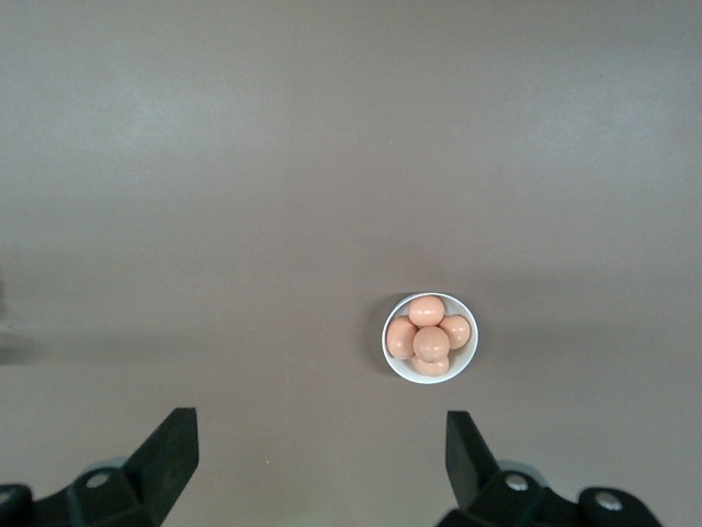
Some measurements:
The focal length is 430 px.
Operator: What's the depth to pixel [531, 187]? Answer in a sentence.
Robot: The distance from the camera to pixel [531, 187] comes out to 0.54 meters.
Operator: If you stretched a string from pixel [131, 499] straight to pixel [510, 159], how long would it be? Tell me briefly.
Robot: Between pixel [131, 499] and pixel [510, 159], the distance is 0.53 meters.
Operator: Now find how far pixel [531, 187] is from pixel [35, 219]. Answer in a sentence.
Robot: Measured in 3D, the distance from pixel [35, 219] to pixel [531, 187] is 0.63 meters.
Operator: Tell me how far it is between pixel [599, 36] and pixel [212, 355]. Tell me briefly.
Robot: The Euclidean distance from pixel [599, 36] to pixel [212, 355] measures 0.63 meters.
Operator: Which one is deeper in the image, pixel [510, 159] or pixel [538, 470]? Answer in a sentence.
Robot: From the camera's viewpoint, the farther of pixel [538, 470] and pixel [510, 159] is pixel [538, 470].
Operator: Under 0.31 meters from the camera, pixel [35, 219]? Write 1 for yes and 0 for no.
Robot: 0
Operator: Depth check: is pixel [131, 499] in front of pixel [599, 36] from the camera's point of view? Write 1 for yes and 0 for no.
Robot: 1
Operator: What's the camera depth reading for pixel [212, 355]? Tell me briefly.
Robot: The range from the camera to pixel [212, 355] is 0.57 meters.
